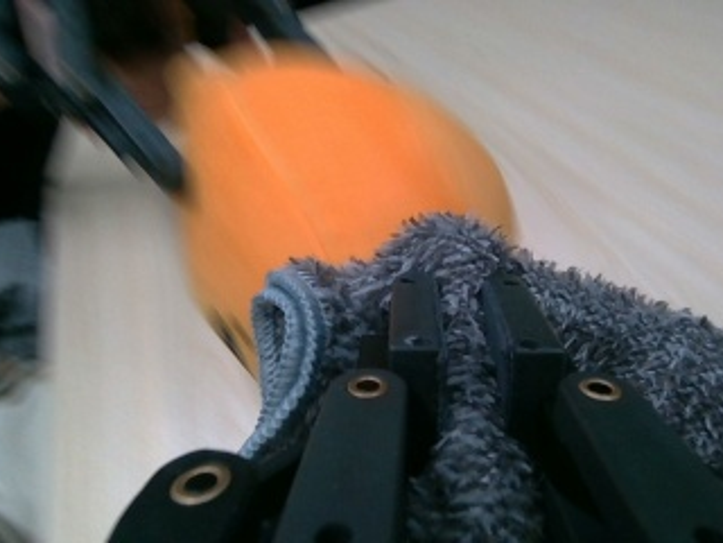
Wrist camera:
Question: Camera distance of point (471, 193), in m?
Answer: about 0.145 m

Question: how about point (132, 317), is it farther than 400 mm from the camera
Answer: no

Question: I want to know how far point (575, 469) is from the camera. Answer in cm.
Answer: about 5.9 cm

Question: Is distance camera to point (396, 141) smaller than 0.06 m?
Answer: no

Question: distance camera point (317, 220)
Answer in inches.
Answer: about 4.3 in

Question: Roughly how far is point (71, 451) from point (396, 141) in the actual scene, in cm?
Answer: about 18.1 cm

